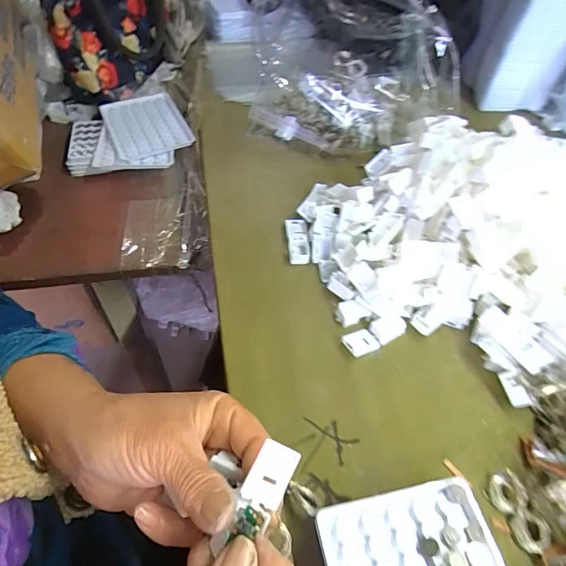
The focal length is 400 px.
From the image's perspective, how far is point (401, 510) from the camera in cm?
23.8

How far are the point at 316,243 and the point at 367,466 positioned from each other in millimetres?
198

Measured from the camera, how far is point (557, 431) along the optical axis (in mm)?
281

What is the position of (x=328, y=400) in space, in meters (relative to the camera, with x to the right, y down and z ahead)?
(0.034, 0.088, 0.302)

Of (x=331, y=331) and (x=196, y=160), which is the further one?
(x=196, y=160)

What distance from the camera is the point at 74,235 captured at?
451mm

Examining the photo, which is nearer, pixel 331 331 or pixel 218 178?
pixel 331 331

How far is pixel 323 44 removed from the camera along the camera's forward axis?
2.171 ft

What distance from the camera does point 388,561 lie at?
223 mm

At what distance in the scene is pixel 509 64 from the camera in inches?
20.94

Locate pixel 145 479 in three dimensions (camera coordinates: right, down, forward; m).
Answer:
(-0.069, 0.099, 0.203)

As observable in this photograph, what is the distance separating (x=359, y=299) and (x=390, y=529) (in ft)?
0.55

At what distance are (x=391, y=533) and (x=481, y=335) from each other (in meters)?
0.17

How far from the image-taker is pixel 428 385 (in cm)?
31.3

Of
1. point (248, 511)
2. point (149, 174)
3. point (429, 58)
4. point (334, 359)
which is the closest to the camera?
point (248, 511)

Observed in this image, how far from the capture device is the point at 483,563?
0.22m

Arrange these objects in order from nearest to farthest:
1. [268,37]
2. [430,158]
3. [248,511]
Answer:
1. [248,511]
2. [430,158]
3. [268,37]

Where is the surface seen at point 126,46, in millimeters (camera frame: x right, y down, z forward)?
(-223, -337, 576)

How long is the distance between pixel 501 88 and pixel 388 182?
315 mm

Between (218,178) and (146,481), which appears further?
(218,178)

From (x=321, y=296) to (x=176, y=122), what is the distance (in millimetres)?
336

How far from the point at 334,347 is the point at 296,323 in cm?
3.7

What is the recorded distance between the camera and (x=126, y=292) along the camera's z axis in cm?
54.4
